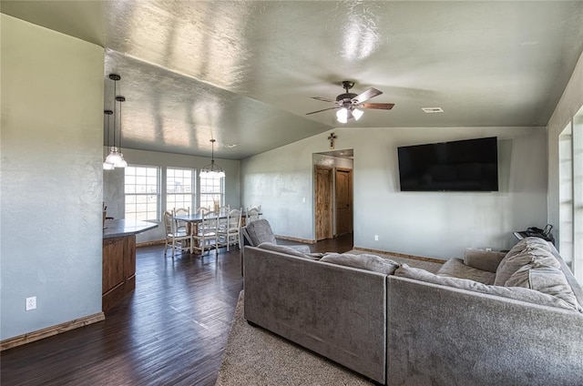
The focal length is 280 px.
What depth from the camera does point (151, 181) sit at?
739 centimetres

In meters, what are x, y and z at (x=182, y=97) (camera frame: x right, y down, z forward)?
(-1.62, -1.42, 4.11)

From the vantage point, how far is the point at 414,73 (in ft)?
9.09

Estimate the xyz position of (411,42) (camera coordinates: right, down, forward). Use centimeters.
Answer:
(95, -119, 219)

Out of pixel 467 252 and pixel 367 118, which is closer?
pixel 467 252

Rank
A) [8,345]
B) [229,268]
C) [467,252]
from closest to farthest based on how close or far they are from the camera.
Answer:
1. [8,345]
2. [467,252]
3. [229,268]

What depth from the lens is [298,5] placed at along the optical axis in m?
1.89

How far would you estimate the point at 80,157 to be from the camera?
9.20ft

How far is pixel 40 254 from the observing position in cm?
257

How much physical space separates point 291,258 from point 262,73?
2140mm

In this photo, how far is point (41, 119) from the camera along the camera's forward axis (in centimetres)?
258

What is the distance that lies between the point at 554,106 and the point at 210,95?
452cm

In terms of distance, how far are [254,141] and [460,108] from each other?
4784 mm

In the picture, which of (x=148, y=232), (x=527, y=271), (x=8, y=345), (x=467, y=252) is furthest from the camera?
(x=148, y=232)

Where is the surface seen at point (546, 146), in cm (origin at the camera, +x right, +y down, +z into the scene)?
(410, -76, 445)

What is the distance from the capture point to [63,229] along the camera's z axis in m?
2.70

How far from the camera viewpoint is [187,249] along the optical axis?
621cm

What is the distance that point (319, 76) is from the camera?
3.13 meters

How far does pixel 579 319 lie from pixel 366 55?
7.51ft

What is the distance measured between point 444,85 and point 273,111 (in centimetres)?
288

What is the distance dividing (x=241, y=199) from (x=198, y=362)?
7403mm

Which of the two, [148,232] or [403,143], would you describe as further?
[148,232]

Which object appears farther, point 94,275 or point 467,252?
point 467,252
